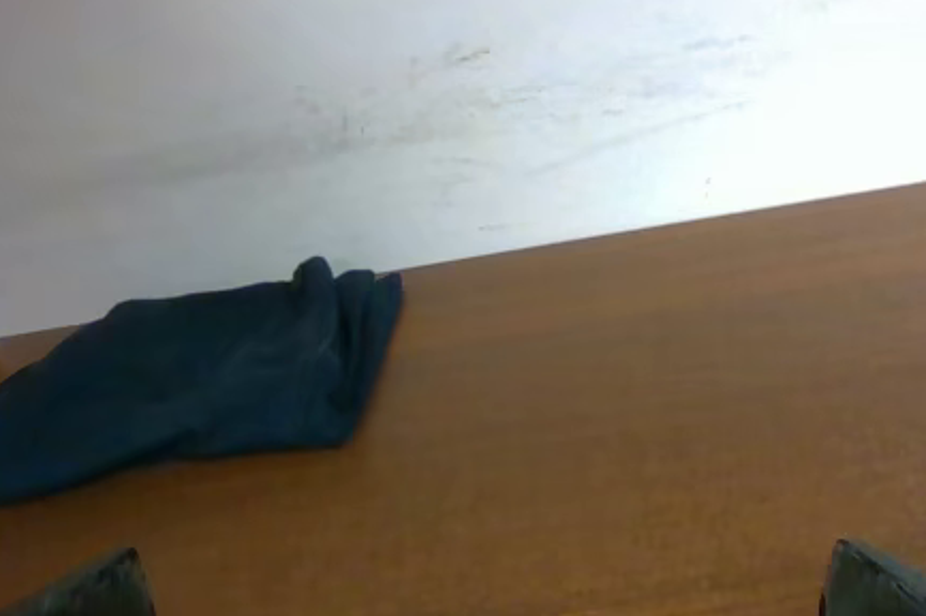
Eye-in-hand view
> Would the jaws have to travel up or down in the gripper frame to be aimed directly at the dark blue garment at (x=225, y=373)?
Down.
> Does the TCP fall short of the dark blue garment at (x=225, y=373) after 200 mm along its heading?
Yes.
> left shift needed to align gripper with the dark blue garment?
Yes.
